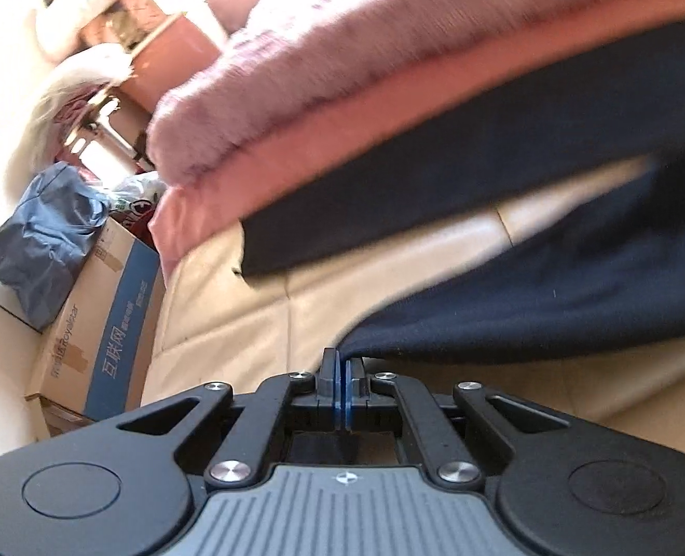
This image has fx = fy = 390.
The cardboard box @ [105, 331] appears at a camera distance of 41.9 inches.
The surface at [501, 17] and the cardboard box @ [105, 331] sit about 50.2 inches from each other.
From the lens, the surface at [110, 320] is about 43.0 inches away.
From the lens, the surface at [642, 95] is about 9.6 inches away.
From the lens, the surface at [620, 143] is about 9.4 inches away.
